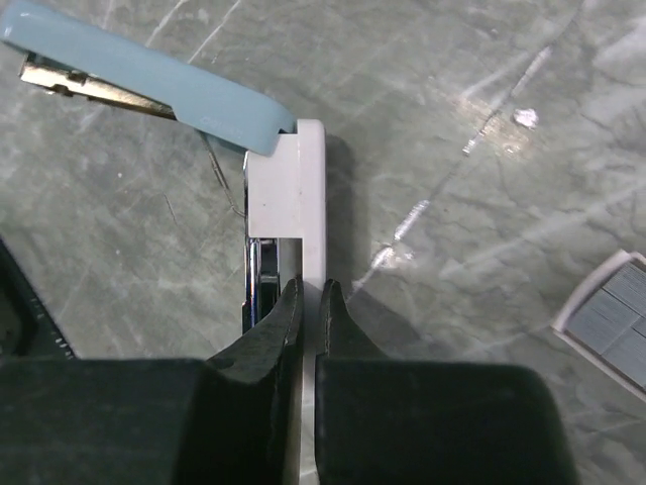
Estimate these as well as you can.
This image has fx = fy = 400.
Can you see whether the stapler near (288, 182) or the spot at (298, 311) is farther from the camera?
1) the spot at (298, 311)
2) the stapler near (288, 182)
2
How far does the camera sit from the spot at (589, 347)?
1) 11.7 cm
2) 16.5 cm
1
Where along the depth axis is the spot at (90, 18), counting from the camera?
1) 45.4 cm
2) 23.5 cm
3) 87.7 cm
2
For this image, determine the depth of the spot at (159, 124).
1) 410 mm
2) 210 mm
2
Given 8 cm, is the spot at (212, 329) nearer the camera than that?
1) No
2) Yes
1
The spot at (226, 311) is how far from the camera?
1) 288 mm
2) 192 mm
2
